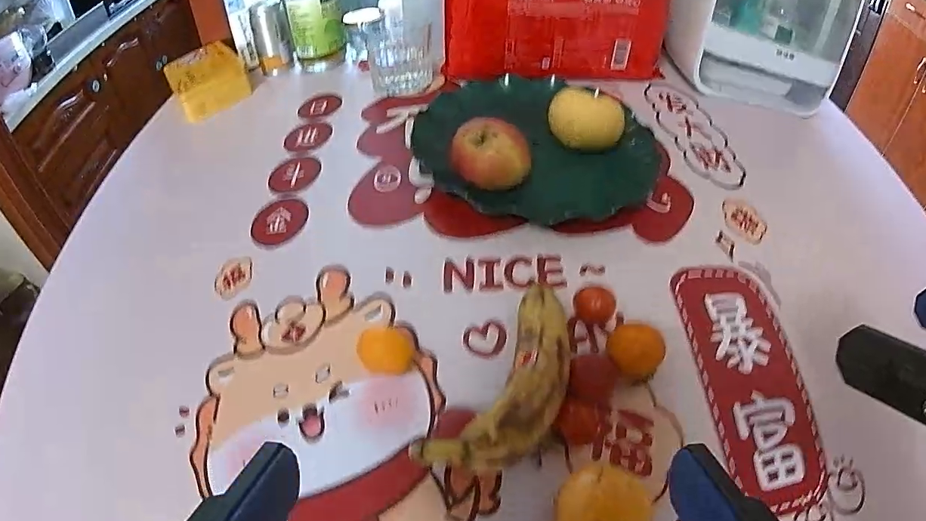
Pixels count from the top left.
3.9 cm of clearance, enough for the red apple? Reply YES or NO.
Answer:
NO.
Could you figure out which of the yellow pear and the mandarin is farther away?
Answer:
The yellow pear.
Distance of the large orange from the lens?
Answer:
Approx. 20.4 cm.
between the table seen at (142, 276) and the spotted banana which is further from camera
Answer:
The table.
What's the depth of the green plate in this frame?
Answer:
Approx. 39.8 cm.
